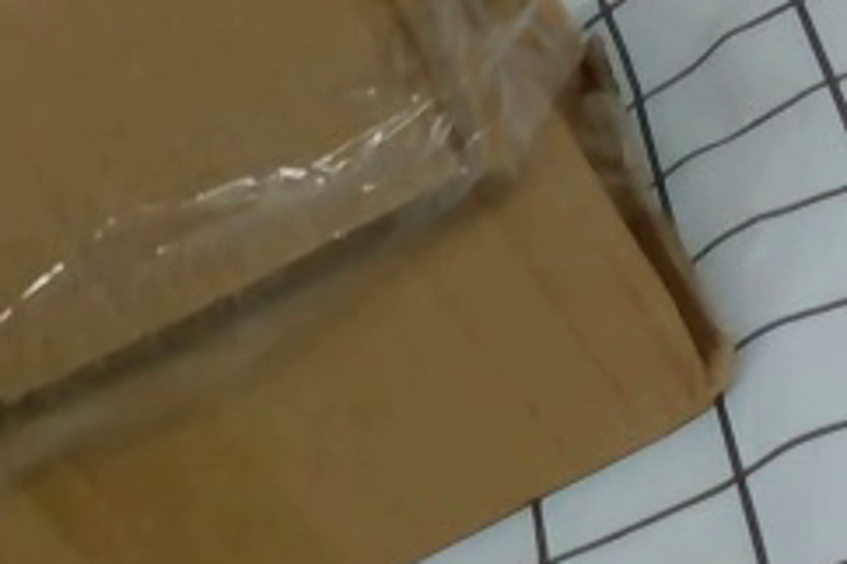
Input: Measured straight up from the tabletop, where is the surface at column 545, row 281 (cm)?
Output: 6.0 cm
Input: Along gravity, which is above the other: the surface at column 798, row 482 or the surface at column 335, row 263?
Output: the surface at column 335, row 263
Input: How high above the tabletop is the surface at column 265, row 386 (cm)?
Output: 7.4 cm
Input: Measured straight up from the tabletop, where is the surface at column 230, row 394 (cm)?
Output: 7.6 cm
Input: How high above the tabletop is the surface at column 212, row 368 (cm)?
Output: 8.6 cm
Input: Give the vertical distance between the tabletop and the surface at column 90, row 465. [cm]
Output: 7.8 cm
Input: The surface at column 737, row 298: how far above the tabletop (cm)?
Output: 0.0 cm
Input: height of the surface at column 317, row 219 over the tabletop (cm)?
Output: 11.1 cm
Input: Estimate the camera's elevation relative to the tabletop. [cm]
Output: 32.7 cm
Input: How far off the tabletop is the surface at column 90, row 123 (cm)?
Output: 15.6 cm
